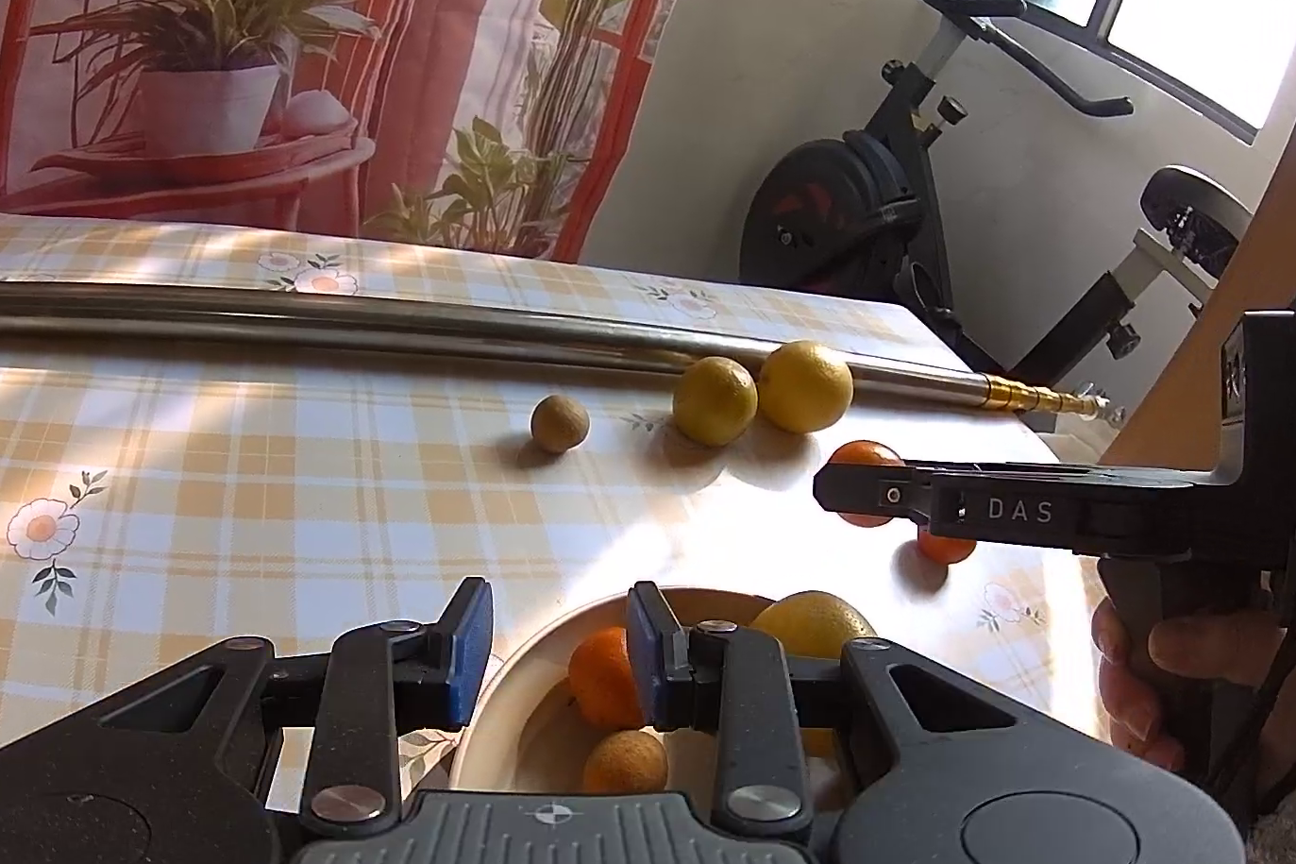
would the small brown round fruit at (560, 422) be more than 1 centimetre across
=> yes
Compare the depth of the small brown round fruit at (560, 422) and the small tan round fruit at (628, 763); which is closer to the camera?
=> the small tan round fruit
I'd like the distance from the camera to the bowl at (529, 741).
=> roughly 21.0 centimetres
